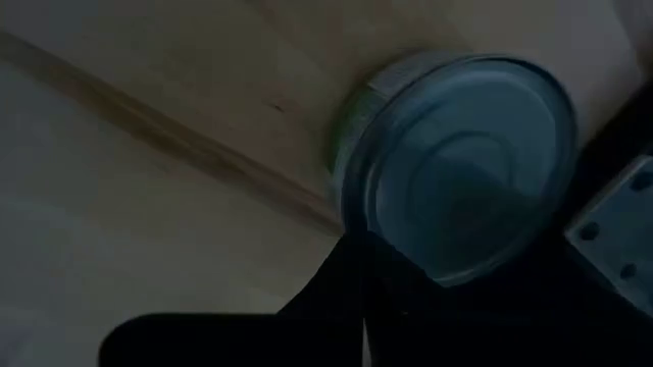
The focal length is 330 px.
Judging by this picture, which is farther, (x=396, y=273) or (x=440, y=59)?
(x=440, y=59)

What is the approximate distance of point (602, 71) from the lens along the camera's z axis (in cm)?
13.7

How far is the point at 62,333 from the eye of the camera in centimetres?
13.0

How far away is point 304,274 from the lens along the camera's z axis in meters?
0.146

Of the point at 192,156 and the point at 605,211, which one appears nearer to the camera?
the point at 192,156

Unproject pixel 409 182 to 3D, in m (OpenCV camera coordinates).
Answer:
(0.025, -0.001, 0.106)

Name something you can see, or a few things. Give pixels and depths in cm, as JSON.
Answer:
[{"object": "loose blue-grey-topped tin", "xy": [464, 169], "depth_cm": 10.8}]

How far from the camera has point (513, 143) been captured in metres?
0.107

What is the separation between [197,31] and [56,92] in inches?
1.74

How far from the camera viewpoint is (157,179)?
11.3 cm

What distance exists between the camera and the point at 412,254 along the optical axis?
0.371ft

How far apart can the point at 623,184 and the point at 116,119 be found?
19.2 centimetres

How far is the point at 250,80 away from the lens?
0.106m

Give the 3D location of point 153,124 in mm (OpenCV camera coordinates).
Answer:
(-56, -19, 105)

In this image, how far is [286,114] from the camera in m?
0.114

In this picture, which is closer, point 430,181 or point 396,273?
point 396,273

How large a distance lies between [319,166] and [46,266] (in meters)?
0.104

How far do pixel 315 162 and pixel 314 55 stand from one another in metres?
0.037
